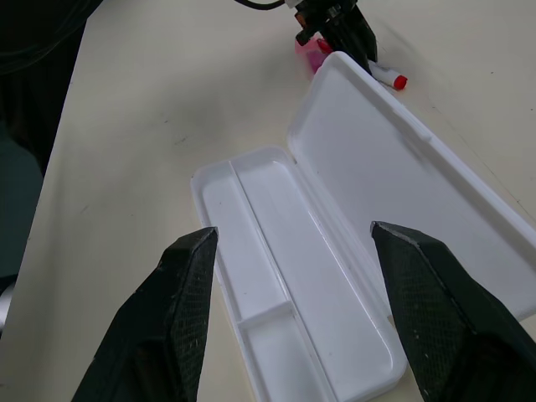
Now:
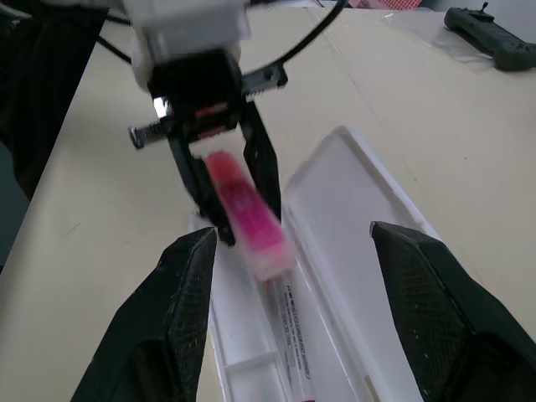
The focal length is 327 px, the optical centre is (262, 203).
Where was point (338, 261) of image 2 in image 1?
[349, 203]
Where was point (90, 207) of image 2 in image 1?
[94, 185]
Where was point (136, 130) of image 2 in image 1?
moved
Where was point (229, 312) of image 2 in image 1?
[241, 269]
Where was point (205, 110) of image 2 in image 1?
moved
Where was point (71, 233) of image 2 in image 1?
[78, 212]
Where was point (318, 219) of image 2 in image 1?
[323, 162]
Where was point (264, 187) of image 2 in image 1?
moved
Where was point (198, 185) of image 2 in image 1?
moved
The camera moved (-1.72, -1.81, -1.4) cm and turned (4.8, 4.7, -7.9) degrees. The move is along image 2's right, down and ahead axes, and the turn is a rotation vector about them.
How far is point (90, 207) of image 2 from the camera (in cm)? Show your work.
Same point in image 1: (94, 185)
Lens distortion: small
With the camera's turn undone = (94, 185) rotated by (-4.8, -4.7, 7.9) degrees = (62, 186)
Parallax in x = 62 − 90 = -28 px
Pixels from centre = 62 − 262 = -200 px
Depth = (focal length × move right − pixels from centre × move ahead) ÷ parallax = (327 × (-1.72) − (-200) × (-1.4)) ÷ (-28) = (-562.44 − 280) ÷ (-28) = -842.44 ÷ (-28) = 30.1 cm
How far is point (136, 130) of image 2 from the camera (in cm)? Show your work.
Same point in image 1: it moved, so can't triangulate
Estimated depth ≈ 18.8 cm
